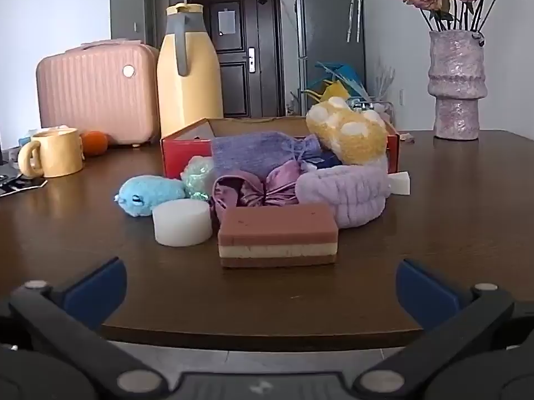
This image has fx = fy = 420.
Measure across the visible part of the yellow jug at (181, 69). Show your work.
Real span ≈ 13.8 cm
Endpoints: (156, 72), (219, 67)
Apparent span = √((219 - 156)² + (72 - 67)²) = 63 px
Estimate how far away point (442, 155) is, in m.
0.704
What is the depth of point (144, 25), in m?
3.745
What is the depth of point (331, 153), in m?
0.489
